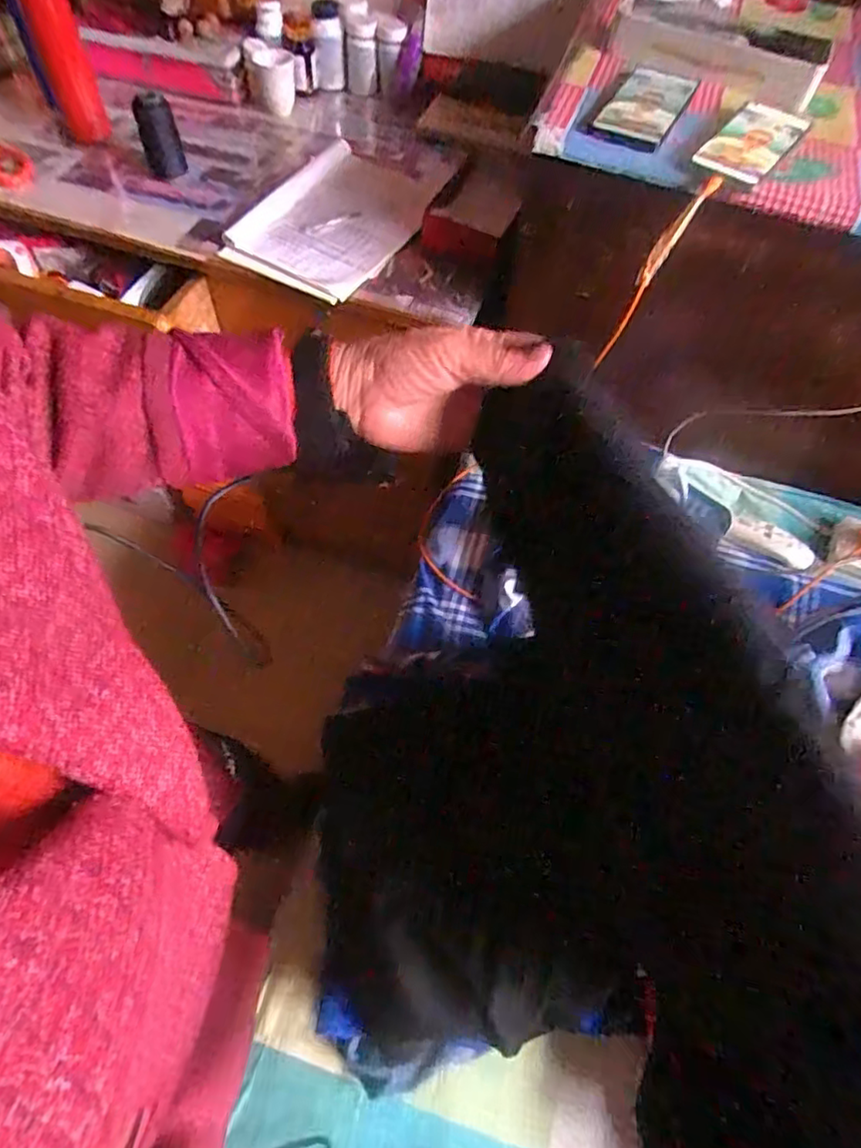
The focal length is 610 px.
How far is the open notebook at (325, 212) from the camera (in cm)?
83.6
